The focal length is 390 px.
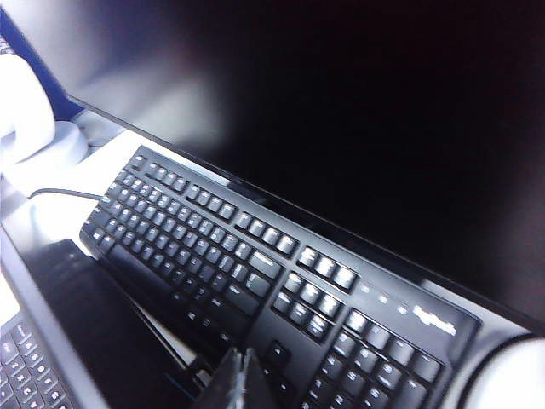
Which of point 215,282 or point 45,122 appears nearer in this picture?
point 215,282

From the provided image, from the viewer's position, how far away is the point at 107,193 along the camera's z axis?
0.511 metres

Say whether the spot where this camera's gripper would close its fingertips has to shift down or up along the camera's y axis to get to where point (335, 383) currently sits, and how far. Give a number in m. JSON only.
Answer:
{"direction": "down", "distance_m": 0.100}

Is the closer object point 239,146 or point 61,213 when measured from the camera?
point 239,146

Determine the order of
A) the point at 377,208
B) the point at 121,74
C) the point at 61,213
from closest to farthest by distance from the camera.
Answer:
the point at 377,208 → the point at 121,74 → the point at 61,213

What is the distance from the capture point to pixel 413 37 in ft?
0.415

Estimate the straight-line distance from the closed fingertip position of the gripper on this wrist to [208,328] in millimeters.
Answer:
280

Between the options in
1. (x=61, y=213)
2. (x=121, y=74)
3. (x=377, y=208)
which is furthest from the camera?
(x=61, y=213)

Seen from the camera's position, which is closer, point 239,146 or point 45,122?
point 239,146

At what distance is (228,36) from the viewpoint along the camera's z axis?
7.36 inches

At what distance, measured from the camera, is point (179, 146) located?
0.341 metres

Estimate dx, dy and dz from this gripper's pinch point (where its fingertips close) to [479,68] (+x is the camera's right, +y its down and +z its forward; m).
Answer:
(0.071, -0.079, 0.025)

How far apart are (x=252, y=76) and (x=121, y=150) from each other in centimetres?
50.9

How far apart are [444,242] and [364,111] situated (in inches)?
3.22

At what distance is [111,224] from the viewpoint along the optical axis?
481mm

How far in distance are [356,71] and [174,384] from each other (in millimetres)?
292

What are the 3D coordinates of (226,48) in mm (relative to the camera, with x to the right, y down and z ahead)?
(-26, -78, 195)

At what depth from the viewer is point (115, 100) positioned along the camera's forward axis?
0.358 metres

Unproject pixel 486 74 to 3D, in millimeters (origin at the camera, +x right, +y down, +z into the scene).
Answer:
(65, -40, 120)

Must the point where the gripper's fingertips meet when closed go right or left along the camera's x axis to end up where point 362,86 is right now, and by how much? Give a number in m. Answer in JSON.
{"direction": "right", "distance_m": 0.043}

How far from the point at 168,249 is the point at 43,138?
1.100ft

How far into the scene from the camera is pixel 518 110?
4.81 inches

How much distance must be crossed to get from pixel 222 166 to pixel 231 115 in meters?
0.076

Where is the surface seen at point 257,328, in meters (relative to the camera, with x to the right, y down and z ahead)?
(-0.018, 0.111, 0.344)

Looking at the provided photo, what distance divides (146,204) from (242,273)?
0.173 meters

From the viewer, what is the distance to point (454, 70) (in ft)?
0.413

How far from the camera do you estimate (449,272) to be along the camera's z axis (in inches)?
8.40
